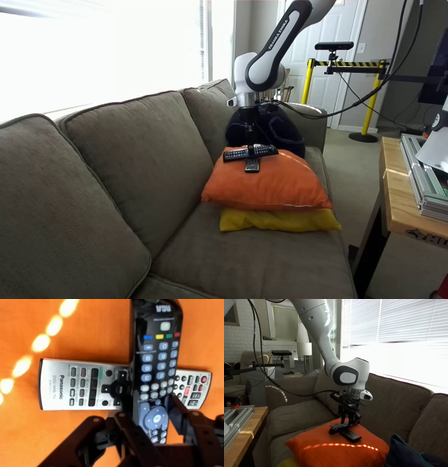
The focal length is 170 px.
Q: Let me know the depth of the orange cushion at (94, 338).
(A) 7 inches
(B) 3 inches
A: (A)
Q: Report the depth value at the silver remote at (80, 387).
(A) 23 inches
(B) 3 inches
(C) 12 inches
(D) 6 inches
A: (D)
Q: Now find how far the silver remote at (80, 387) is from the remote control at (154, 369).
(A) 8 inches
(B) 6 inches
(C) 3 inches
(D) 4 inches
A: (C)
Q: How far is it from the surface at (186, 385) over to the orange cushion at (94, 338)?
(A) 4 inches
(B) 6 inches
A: (A)
